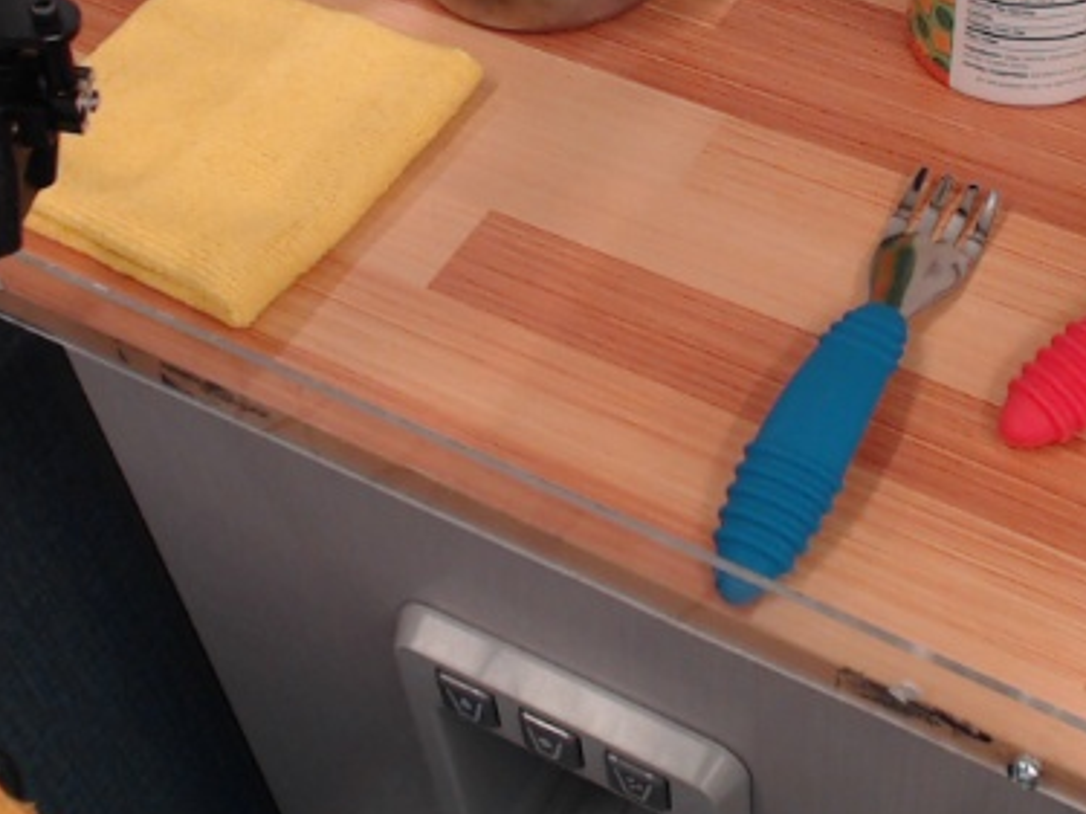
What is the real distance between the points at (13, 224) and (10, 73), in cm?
4.0
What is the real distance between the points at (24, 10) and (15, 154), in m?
0.03
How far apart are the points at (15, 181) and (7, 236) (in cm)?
2.0
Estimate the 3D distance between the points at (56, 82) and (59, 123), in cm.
1.0
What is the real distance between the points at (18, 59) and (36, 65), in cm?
0.9
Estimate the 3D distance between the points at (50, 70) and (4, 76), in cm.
0.9
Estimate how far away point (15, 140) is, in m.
0.35
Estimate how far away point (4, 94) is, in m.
0.34
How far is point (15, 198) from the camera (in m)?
0.36
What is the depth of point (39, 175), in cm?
38.6
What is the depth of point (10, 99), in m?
0.34
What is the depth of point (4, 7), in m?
0.34
